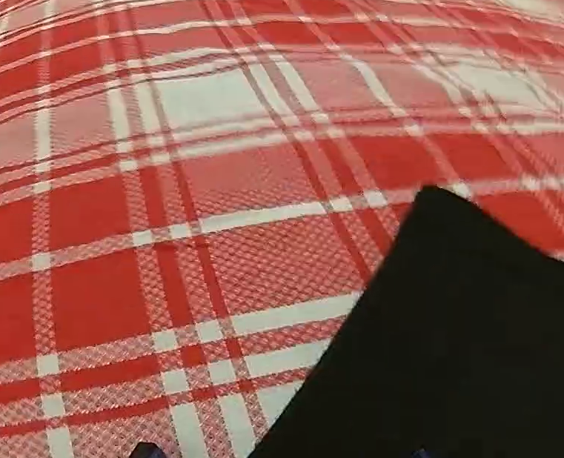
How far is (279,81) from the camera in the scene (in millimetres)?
226

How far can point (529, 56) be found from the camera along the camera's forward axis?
28.2 centimetres

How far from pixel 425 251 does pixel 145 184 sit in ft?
0.358

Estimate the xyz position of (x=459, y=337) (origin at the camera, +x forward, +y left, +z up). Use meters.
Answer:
(0.130, -0.055, -0.032)

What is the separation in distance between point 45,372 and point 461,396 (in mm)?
127

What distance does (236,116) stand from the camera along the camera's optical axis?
0.205 meters

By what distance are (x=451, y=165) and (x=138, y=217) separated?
132mm

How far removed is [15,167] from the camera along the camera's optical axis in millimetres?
185

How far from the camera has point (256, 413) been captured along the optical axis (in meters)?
0.119

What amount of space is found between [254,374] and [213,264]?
0.137ft

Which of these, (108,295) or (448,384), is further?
(108,295)

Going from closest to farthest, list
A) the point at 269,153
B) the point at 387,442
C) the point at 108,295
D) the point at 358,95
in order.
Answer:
the point at 387,442
the point at 108,295
the point at 269,153
the point at 358,95

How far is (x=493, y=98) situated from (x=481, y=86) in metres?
0.012

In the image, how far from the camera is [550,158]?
0.203 metres

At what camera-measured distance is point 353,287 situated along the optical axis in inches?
5.82

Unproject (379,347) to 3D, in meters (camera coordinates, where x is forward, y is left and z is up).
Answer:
(0.128, -0.029, -0.034)

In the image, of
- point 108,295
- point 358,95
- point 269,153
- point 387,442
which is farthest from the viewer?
point 358,95

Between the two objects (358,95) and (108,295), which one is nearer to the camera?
(108,295)

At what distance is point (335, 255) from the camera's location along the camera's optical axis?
15.6 centimetres

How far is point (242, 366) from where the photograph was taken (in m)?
0.129

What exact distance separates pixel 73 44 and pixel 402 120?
0.208 m

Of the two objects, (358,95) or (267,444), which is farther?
(358,95)

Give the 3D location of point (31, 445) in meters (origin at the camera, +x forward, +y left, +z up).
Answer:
(0.108, 0.075, -0.060)
